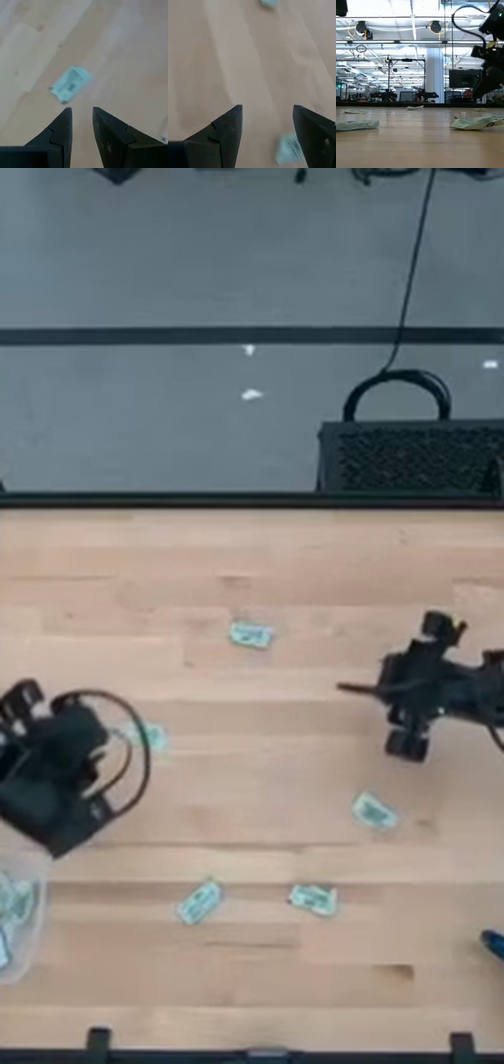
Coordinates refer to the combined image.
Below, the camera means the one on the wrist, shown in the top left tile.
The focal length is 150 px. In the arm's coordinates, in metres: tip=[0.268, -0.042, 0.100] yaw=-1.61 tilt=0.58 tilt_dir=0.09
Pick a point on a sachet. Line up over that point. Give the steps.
Sachet: at (69, 86)
Where the gripper would land: (81, 116)
Gap right in the image ≈ -0.017 m
Gap up in the image ≈ 0.044 m
Image right, in the arm's axes = (cos(yaw), sin(yaw)) = (cos(-1.61), sin(-1.61)) = (-0.039, -0.999)
Image up, in the arm's axes = (-sin(yaw), cos(yaw)) = (0.999, -0.039)
Move = gap right × image right + gap up × image up = -0.017 × (-0.039, -0.999) + 0.044 × (0.999, -0.039) = (0.045, 0.015) m
New position = tip + move = (0.268, -0.042) + (0.045, 0.015) = (0.313, -0.027) m
Length of the move = √(0.045² + 0.015²) = 0.047 m
Already lined up (within 0.02 m)? 0.047 ≥ 0.02, so no
